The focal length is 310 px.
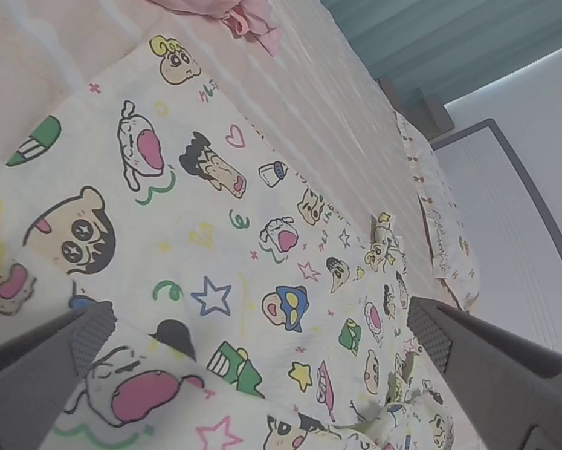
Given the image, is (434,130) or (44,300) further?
(434,130)

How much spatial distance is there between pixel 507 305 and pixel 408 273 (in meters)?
0.723

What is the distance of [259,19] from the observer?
1.075ft

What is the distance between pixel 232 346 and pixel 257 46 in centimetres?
36.1

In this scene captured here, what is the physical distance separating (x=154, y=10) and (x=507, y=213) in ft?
4.815

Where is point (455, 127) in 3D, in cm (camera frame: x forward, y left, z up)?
(157.3, -98.8, 50.3)

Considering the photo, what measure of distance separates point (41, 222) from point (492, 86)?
214.5 cm

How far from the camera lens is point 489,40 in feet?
4.371

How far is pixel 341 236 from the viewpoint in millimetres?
389

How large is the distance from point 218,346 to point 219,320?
15mm

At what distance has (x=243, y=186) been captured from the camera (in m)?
0.255

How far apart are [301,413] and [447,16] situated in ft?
5.865

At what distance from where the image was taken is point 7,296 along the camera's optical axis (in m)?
0.096

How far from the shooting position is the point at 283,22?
50.2 centimetres

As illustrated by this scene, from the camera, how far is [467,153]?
4.758 ft

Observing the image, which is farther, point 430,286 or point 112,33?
point 430,286

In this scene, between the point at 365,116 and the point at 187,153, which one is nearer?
the point at 187,153

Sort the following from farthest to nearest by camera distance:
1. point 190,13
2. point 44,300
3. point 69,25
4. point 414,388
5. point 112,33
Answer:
point 414,388
point 190,13
point 112,33
point 69,25
point 44,300

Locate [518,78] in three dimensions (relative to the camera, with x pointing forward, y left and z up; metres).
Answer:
(1.469, -1.444, 0.784)

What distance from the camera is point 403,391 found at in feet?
1.288

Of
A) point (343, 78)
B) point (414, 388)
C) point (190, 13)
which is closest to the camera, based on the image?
point (190, 13)

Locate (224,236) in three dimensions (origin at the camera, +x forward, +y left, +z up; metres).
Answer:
(0.219, 0.039, -0.008)

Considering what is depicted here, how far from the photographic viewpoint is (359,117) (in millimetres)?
730
